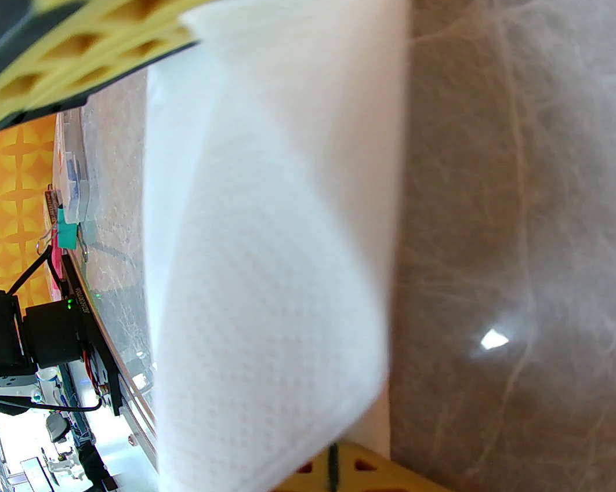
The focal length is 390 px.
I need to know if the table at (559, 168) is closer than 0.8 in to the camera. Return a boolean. false
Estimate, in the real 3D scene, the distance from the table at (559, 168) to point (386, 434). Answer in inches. approx. 2.6 in
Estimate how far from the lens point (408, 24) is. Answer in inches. approx. 2.5 in
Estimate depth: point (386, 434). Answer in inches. approx. 3.1 in
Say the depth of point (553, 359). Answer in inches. approx. 2.0 in
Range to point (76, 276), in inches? approx. 13.5 in
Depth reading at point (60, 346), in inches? approx. 11.7 in
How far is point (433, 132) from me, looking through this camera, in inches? approx. 2.5 in
